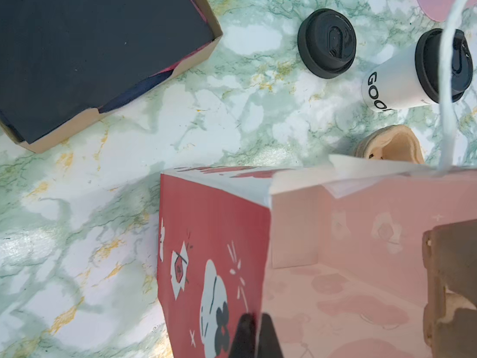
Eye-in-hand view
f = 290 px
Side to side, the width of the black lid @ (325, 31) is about 8.4 cm.
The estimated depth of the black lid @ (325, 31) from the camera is 39.6 cm.
